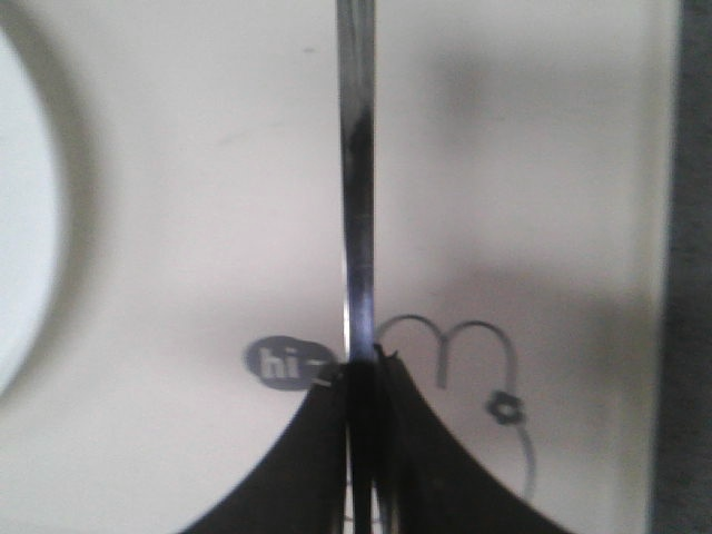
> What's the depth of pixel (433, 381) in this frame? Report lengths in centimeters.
about 18.2cm
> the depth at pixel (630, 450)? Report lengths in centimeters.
about 18.0cm
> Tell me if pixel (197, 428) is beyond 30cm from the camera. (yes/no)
no
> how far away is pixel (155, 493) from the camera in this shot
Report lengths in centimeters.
about 18.6cm
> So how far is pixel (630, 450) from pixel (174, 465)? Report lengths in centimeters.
about 15.0cm
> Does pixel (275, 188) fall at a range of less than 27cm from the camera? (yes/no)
yes
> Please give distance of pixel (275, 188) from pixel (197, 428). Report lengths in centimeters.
about 8.5cm
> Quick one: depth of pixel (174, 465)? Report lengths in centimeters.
about 18.5cm
